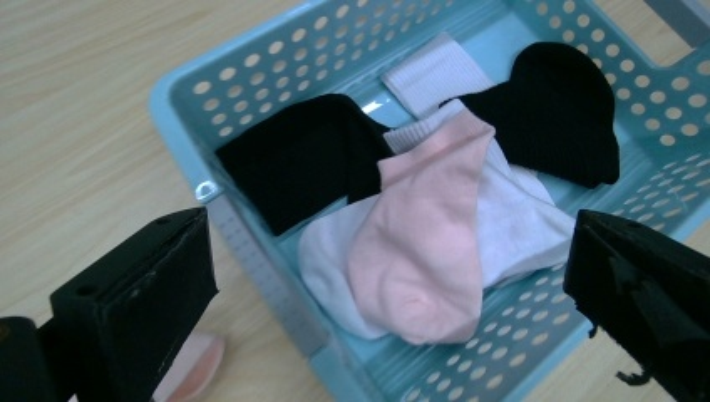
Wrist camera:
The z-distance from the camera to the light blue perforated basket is 227 mm.
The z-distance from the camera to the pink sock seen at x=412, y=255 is 208 mm.
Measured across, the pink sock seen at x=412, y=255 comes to 63 mm.
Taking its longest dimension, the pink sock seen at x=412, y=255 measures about 117 mm.
